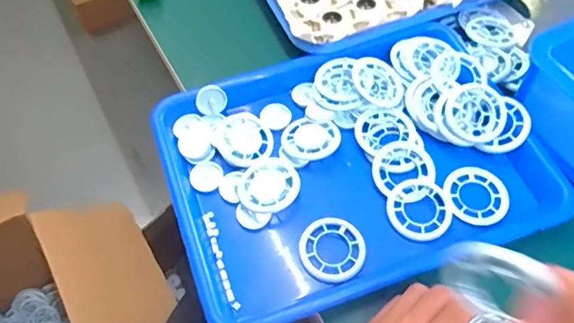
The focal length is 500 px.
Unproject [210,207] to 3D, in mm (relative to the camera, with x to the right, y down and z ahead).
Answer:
(-71, 43, 461)

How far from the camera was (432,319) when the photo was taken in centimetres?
36.0

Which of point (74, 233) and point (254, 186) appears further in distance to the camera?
point (74, 233)

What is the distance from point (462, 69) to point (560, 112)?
10.3cm

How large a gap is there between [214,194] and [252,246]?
6.3 centimetres

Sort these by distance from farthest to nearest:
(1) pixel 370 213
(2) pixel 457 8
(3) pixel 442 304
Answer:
(2) pixel 457 8, (1) pixel 370 213, (3) pixel 442 304

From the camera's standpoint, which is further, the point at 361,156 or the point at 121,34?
the point at 121,34

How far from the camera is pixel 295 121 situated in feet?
1.650

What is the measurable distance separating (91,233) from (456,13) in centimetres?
66.5

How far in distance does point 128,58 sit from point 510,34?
145.0cm

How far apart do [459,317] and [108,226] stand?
66.8 centimetres

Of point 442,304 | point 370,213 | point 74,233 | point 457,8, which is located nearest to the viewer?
point 442,304

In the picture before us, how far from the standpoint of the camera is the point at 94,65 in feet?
5.822

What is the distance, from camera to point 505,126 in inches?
18.86

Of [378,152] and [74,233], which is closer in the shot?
[378,152]

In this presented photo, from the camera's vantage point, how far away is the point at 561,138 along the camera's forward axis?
0.464 m

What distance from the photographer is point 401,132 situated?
0.494 meters

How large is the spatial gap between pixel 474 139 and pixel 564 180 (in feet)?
0.274

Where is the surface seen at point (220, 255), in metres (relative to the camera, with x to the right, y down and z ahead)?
(-0.059, 0.083, 0.438)

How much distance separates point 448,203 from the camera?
455mm

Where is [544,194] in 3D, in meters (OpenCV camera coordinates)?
(0.232, 0.030, 0.453)

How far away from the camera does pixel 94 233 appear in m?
0.851

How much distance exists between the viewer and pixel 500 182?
0.471 meters
